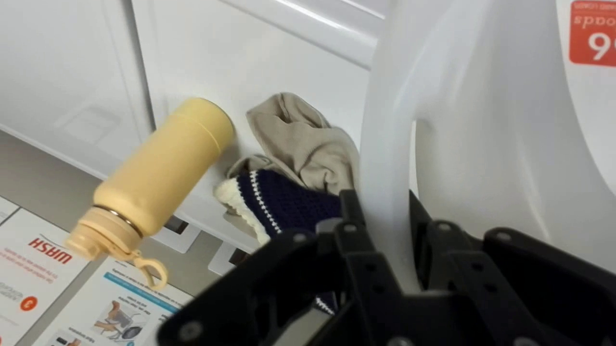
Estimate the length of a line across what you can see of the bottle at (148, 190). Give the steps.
Actual size: about 24.7 cm
Endpoints: (117, 259), (191, 98)
Size in the image = sqrt((191 - 117)^2 + (259 - 98)^2) = 177 px
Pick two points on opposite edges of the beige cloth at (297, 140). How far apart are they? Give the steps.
Actual size: about 11.1 cm
Endpoints: (291, 179), (304, 100)
Size in the image = sqrt((304 - 291)^2 + (179 - 100)^2) = 80 px
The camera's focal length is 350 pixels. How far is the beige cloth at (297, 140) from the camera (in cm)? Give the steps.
Depth = focal length * actual size / size in the image = 350 * 11.1 / 80 = 48.6 cm
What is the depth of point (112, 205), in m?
0.436
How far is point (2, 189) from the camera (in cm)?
98.2
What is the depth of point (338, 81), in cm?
41.7
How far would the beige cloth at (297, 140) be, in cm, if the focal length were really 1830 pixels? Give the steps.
Depth = focal length * actual size / size in the image = 1830 * 11.1 / 80 = 253.9 cm
